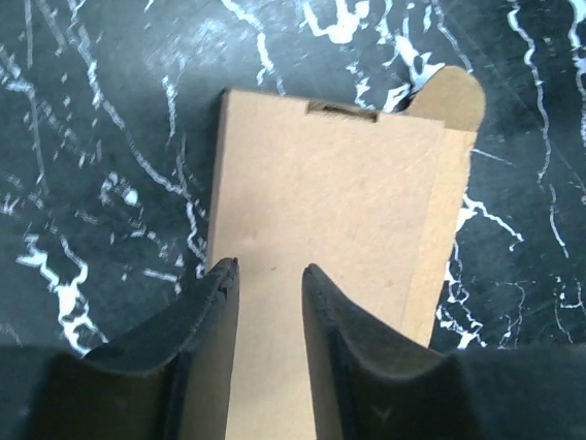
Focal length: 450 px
Depth-wise, of the spot at pixel column 480, row 136 and the spot at pixel column 364, row 294, the nearer is the spot at pixel column 364, row 294.
Depth-wise, of the spot at pixel column 402, row 138 and the spot at pixel column 545, row 5, the nearer is the spot at pixel column 402, row 138.
Depth-wise, of the spot at pixel column 31, row 179 and the spot at pixel column 509, row 179, the nearer is the spot at pixel column 31, row 179.
The camera sees the spot at pixel column 520, row 214 at a depth of 27.6 centimetres.
distance from the spot at pixel column 509, row 179 to the spot at pixel column 480, row 136 is roughly 3.4 centimetres
